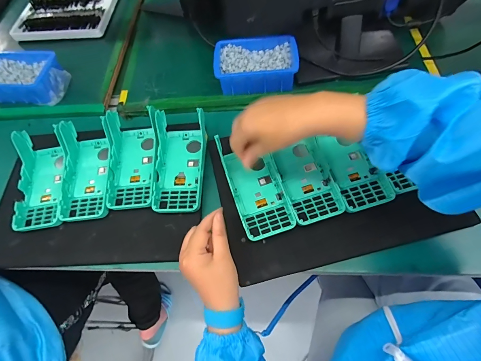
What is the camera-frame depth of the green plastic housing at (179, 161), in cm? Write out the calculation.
Edges: (198, 108), (194, 212)
Real size across the view ≈ 16.7 cm
Size in pixels = √((198 − 194)² + (212 − 108)²) = 104 px
Focal length ≈ 280 px
Distance from the camera = focal length × real size / size in pixels = 280 × 16.7 / 104 = 45.0 cm
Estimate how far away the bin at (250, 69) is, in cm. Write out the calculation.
Edges: (213, 68), (299, 61)
Real size across the view ≈ 16.2 cm
Size in pixels = √((299 − 213)² + (68 − 61)²) = 86 px
Distance from the camera = focal length × real size / size in pixels = 280 × 16.2 / 86 = 52.7 cm
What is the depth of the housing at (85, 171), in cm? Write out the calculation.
Edges: (71, 121), (77, 221)
Real size across the view ≈ 16.7 cm
Size in pixels = √((77 − 71)² + (221 − 121)²) = 100 px
Distance from the camera = focal length × real size / size in pixels = 280 × 16.7 / 100 = 46.8 cm
